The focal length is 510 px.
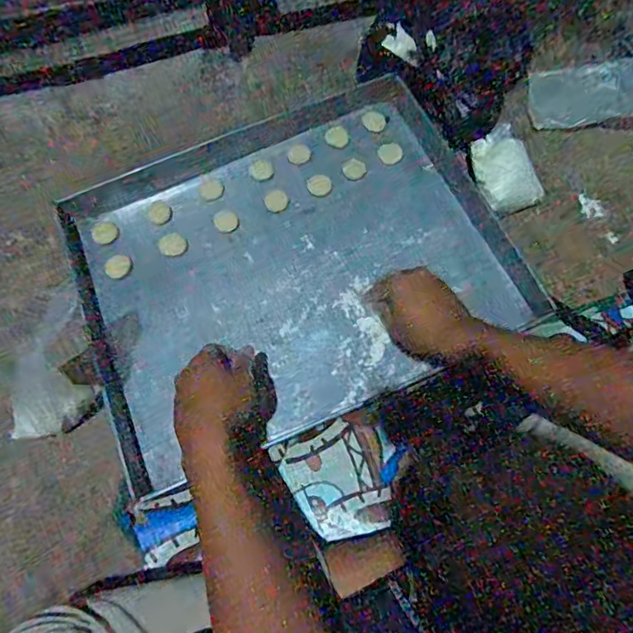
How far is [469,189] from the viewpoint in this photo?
2.225 feet

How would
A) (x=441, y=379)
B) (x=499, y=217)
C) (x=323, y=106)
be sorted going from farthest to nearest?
(x=323, y=106)
(x=499, y=217)
(x=441, y=379)

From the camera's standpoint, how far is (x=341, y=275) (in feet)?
2.18

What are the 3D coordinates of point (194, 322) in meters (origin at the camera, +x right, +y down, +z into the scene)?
(-0.155, 0.008, 0.648)

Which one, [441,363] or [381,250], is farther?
[381,250]

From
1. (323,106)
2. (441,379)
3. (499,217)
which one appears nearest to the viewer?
(441,379)

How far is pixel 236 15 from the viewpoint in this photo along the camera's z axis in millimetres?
757

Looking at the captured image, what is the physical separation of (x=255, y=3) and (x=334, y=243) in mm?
383

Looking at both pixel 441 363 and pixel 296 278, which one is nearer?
pixel 441 363

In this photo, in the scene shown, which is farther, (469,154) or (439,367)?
(469,154)

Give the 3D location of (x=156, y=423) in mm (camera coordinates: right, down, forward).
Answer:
(-187, 125, 596)

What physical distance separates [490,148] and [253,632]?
2.040 ft

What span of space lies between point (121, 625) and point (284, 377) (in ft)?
0.96

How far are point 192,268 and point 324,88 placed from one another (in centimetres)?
34.1

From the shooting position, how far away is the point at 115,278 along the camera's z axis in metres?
0.67

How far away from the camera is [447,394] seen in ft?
1.85

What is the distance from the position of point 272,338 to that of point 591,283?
0.41m

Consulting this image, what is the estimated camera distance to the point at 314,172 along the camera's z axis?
72.4 cm

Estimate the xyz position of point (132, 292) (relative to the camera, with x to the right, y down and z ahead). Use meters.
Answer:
(-0.239, -0.031, 0.661)

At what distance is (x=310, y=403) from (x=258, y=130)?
1.454 feet

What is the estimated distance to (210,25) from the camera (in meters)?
0.77

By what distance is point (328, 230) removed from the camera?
0.70 meters

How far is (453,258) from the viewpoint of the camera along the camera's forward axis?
2.167 ft
